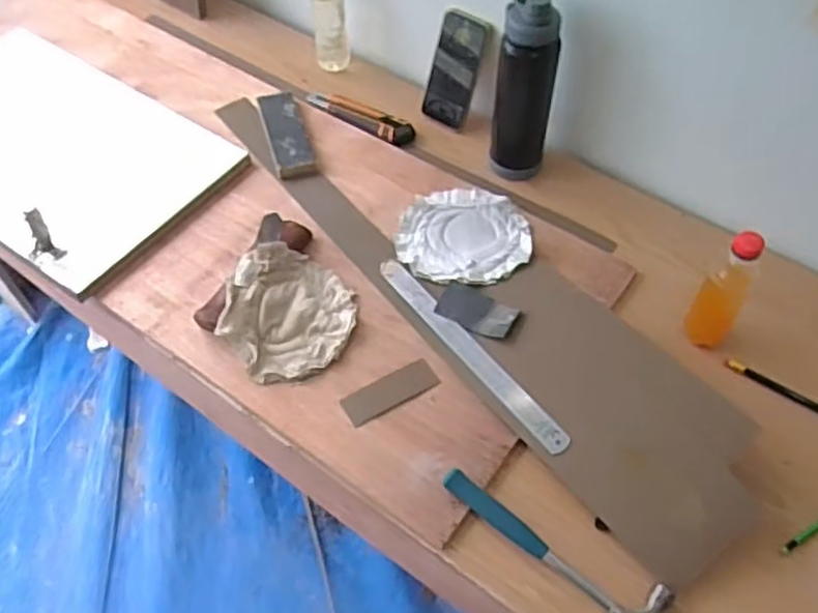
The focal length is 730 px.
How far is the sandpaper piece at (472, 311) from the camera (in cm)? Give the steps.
Opposite edges: (441, 294), (511, 330)
Physical size parallel to the image plane ≈ 9.8 cm
Apparent size = √((511 − 441)² + (330 − 294)²) = 79 px
Distance from the camera = focal length × physical size ÷ apparent size = 730 × 9.8 ÷ 79 = 90.6 cm
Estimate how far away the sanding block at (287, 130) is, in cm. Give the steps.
Opposite edges: (276, 93), (299, 177)
Physical size parallel to the image plane ≈ 13.5 cm
Apparent size = √((299 − 276)² + (177 − 93)²) = 87 px
Distance from the camera = focal length × physical size ÷ apparent size = 730 × 13.5 ÷ 87 = 113.3 cm
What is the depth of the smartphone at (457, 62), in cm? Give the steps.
Opposite edges: (470, 14), (438, 121)
Physical size parallel to the image plane ≈ 17.1 cm
Apparent size = √((470 − 438)² + (121 − 14)²) = 112 px
Distance from the camera = focal length × physical size ÷ apparent size = 730 × 17.1 ÷ 112 = 111.5 cm
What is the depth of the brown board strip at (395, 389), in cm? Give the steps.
Opposite edges: (346, 414), (432, 370)
Physical size parallel to the image plane ≈ 11.4 cm
Apparent size = √((432 − 346)² + (414 − 370)²) = 97 px
Distance from the camera = focal length × physical size ÷ apparent size = 730 × 11.4 ÷ 97 = 85.8 cm
